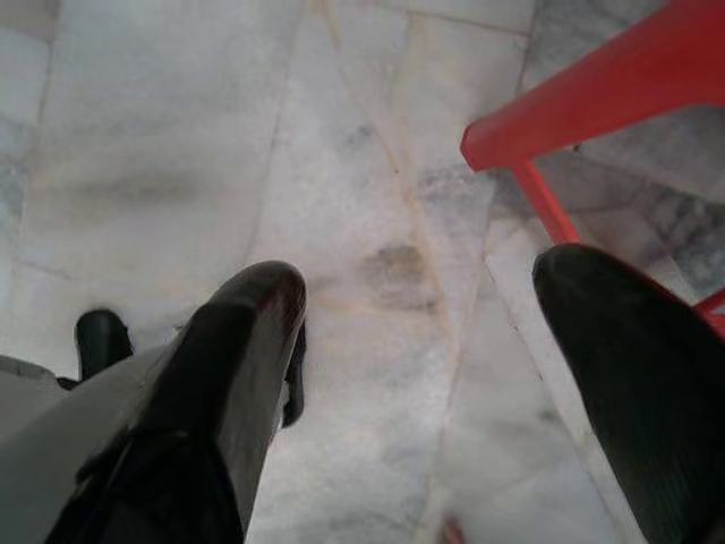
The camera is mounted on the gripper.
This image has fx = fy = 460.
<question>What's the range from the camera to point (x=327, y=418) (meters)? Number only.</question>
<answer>0.680</answer>
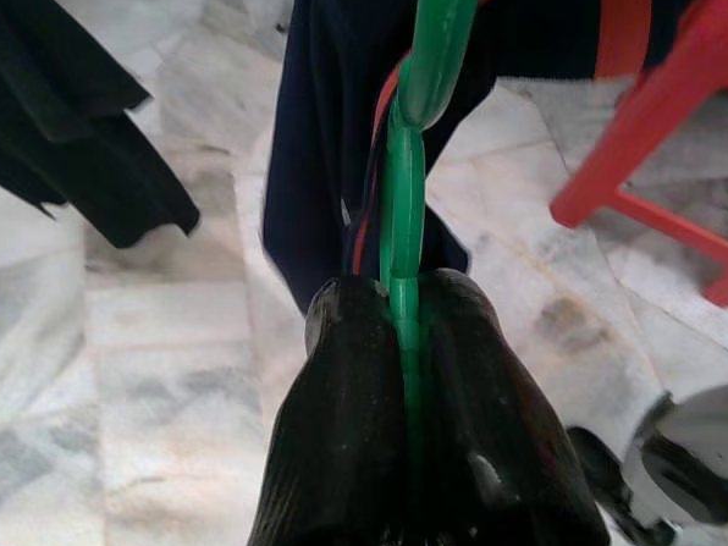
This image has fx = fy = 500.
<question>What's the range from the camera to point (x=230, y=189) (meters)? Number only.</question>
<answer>0.987</answer>
